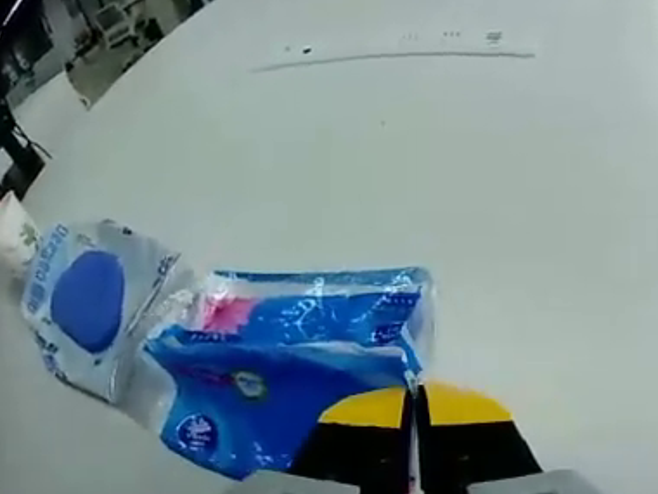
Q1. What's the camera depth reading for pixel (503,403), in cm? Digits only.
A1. 13.6

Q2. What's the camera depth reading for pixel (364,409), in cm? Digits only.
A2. 9.3

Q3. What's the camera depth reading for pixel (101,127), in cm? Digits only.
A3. 50.0

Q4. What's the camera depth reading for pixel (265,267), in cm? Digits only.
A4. 22.1

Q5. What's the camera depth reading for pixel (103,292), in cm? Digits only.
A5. 24.7

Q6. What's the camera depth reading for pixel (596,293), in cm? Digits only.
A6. 14.3

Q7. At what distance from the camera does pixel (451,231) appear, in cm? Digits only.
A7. 19.2

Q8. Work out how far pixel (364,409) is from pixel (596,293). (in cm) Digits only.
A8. 13.2

